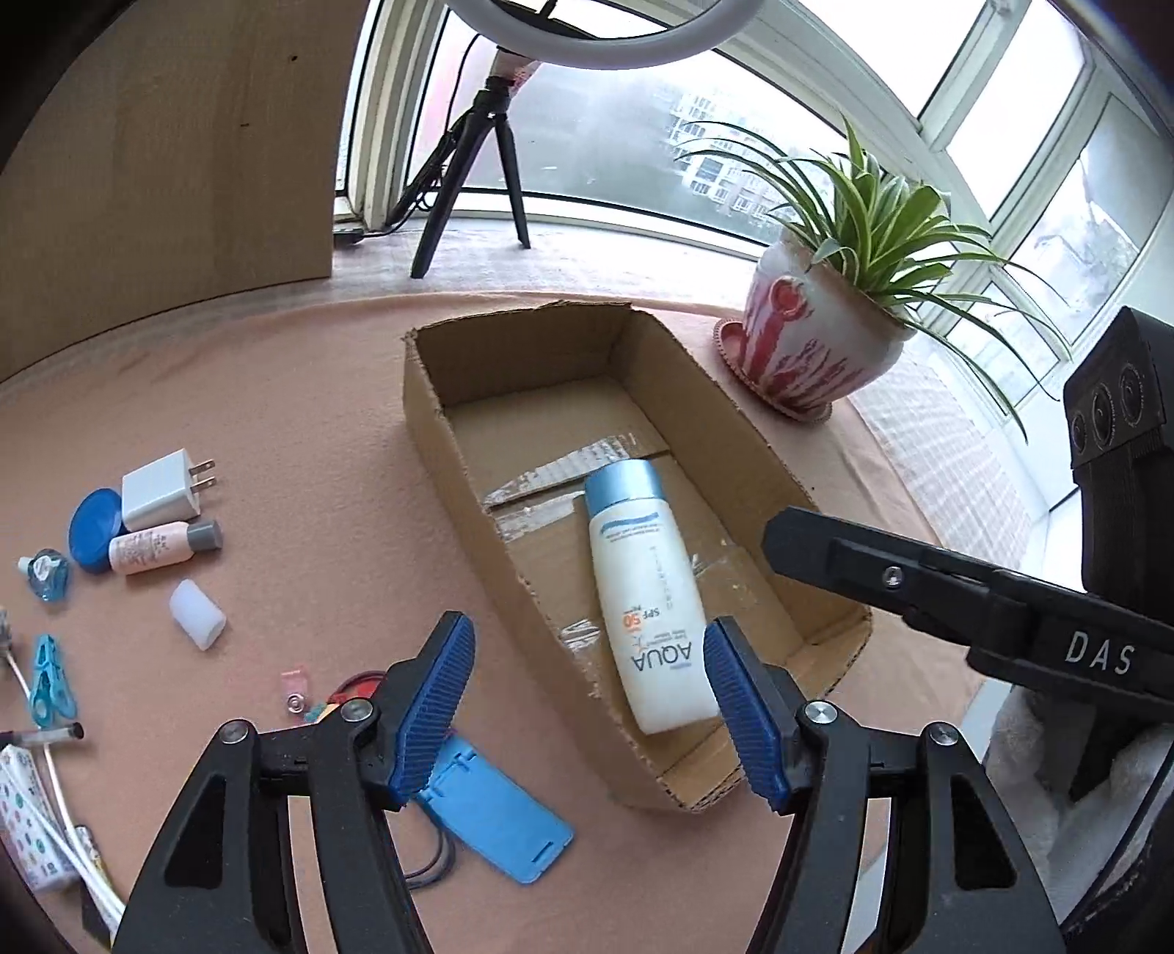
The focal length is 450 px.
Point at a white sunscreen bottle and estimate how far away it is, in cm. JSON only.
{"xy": [650, 602], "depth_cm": 20.1}
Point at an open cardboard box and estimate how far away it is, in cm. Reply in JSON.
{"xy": [470, 507], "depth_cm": 18.4}
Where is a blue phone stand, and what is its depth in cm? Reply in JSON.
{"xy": [489, 815], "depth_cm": 15.4}
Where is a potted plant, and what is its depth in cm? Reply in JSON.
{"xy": [822, 353], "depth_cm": 32.0}
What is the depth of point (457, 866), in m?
0.14
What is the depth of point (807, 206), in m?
0.28
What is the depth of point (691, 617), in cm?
20.3
